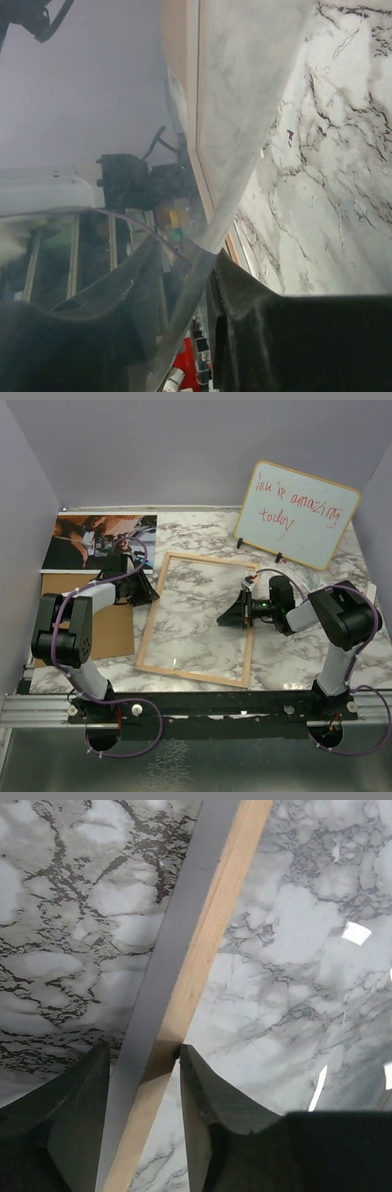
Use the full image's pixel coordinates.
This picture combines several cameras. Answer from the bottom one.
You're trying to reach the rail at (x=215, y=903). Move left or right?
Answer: right
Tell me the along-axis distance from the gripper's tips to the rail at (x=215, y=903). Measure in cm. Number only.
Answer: 3.2
